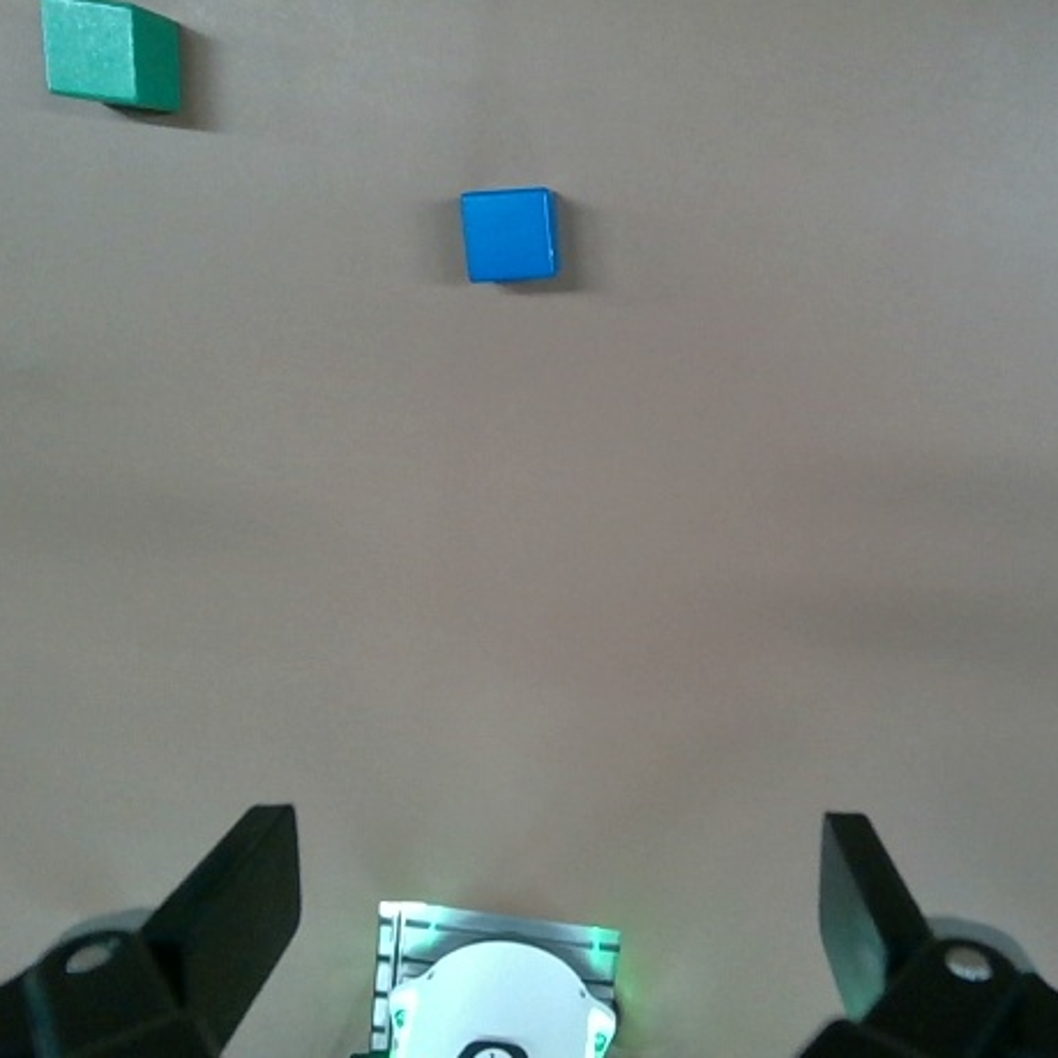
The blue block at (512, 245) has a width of 2.1 inches.
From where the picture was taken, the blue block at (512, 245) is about 20.1 inches away.
